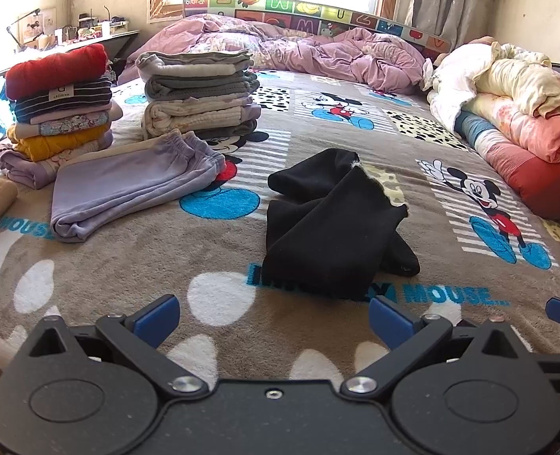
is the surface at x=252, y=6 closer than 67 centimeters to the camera nope
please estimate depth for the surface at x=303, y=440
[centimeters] ~4.4 centimeters
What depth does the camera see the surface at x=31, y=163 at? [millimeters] ~371 millimeters
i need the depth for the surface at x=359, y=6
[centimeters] ~141.9 centimeters
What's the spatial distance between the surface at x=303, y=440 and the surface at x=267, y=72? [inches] ~54.1 inches
